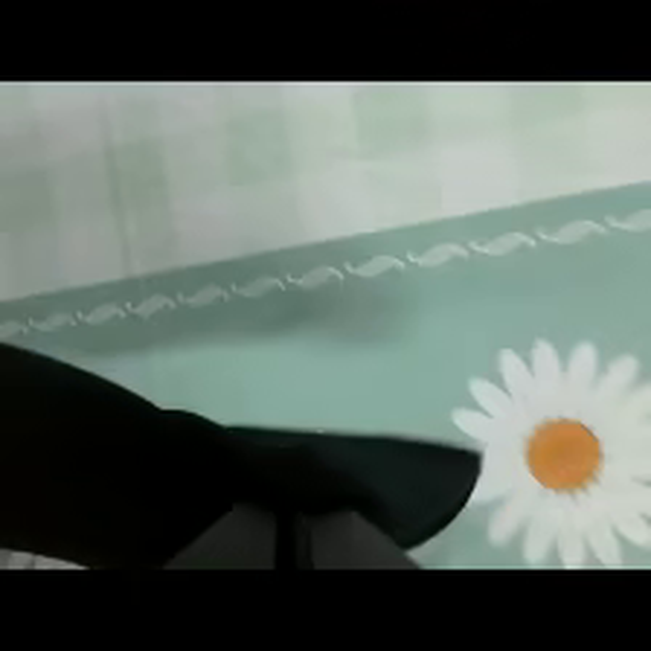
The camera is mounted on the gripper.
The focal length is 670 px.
Q1. What's the 3D distance the surface at <260, 245> to the surface at <556, 419>? Measure in mm. Use a full sentence.
A1. The distance of the surface at <260, 245> from the surface at <556, 419> is about 203 mm.

Q2. What depth does the camera see the surface at <533, 265> at? Measure in mm. Use a full sentence.
A2. In camera coordinates, the surface at <533, 265> has a depth of 377 mm.

Q3. How far away does the surface at <524, 152> sit from the point where this was shot? Measure in mm. Use a full sentence.
A3. The distance between the lens and the surface at <524, 152> is 375 mm.

